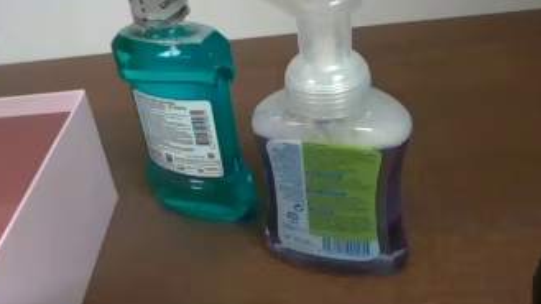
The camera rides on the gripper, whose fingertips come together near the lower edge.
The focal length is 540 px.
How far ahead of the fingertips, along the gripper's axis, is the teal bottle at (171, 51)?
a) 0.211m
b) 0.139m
a

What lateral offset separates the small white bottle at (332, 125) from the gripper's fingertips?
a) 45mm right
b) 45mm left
a

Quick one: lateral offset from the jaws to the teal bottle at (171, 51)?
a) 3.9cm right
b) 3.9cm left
b

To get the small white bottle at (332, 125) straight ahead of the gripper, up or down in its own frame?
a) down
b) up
a

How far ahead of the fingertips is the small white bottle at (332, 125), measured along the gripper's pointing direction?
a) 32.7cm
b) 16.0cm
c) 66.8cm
b

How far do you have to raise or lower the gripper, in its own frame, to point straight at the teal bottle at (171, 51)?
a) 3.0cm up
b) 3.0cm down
b

